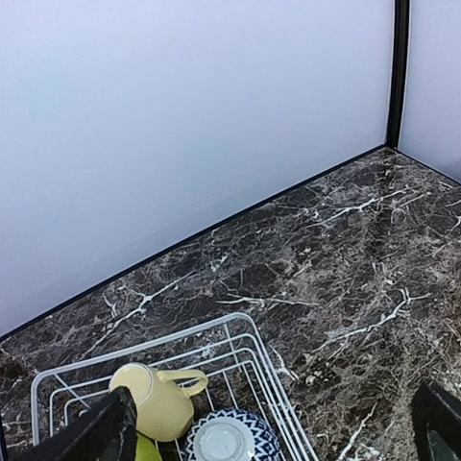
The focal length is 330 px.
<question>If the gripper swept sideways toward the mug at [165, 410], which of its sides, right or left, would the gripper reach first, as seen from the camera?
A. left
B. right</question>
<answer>B</answer>
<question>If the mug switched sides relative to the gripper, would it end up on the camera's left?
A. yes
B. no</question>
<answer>B</answer>
